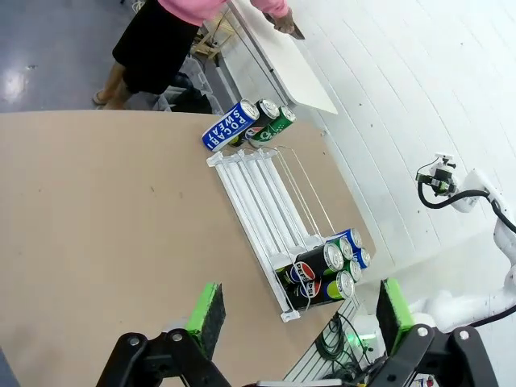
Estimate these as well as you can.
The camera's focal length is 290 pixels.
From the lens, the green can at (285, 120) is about 0.686 meters away.
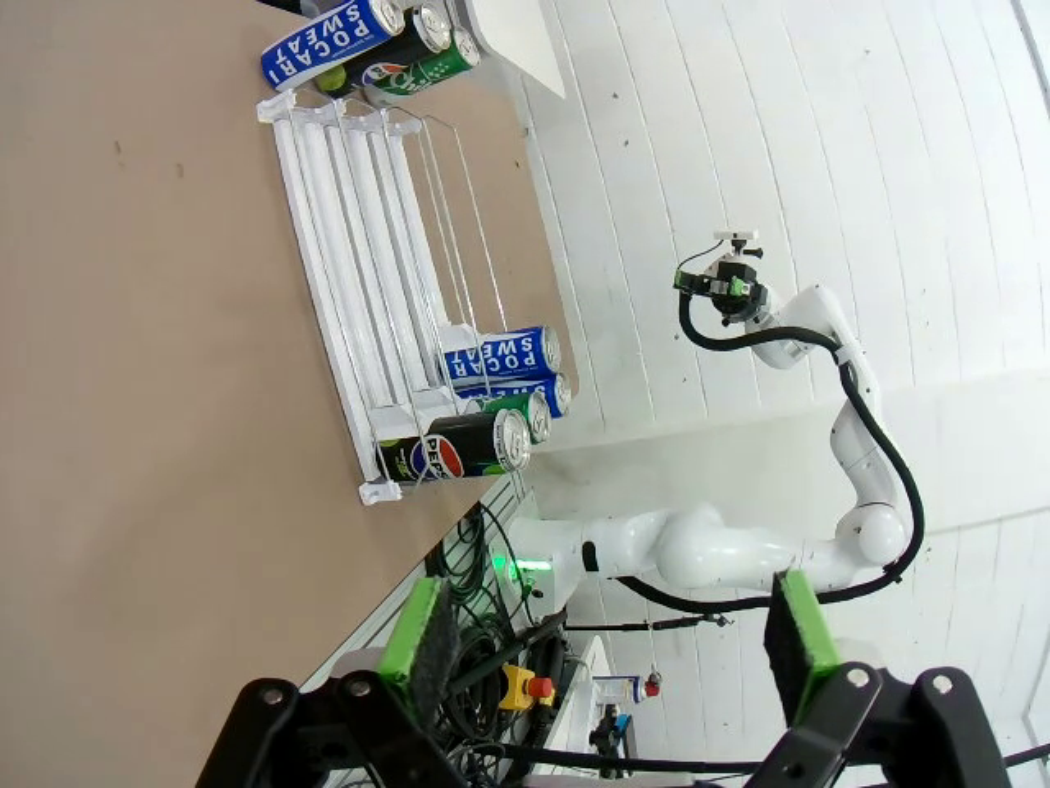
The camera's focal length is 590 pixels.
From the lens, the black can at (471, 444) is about 0.491 meters away.
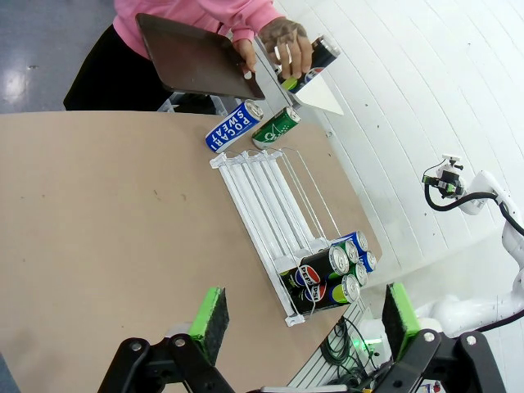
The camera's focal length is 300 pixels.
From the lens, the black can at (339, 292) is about 0.507 meters away.
